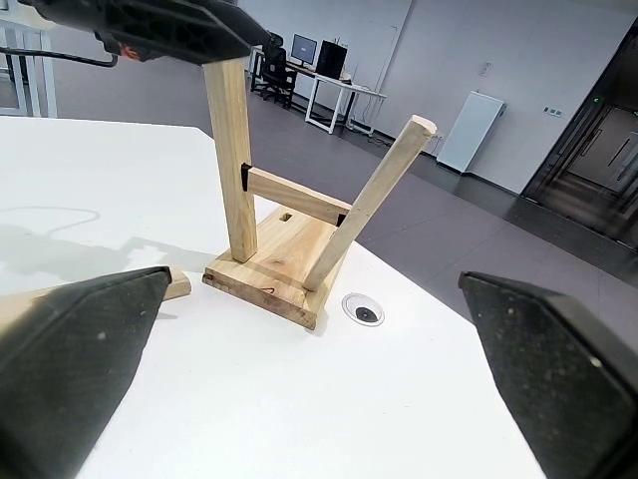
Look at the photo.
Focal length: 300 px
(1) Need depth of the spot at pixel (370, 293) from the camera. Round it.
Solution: 42cm
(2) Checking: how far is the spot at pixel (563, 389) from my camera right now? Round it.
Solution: 6cm
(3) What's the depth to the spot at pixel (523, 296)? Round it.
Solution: 7cm
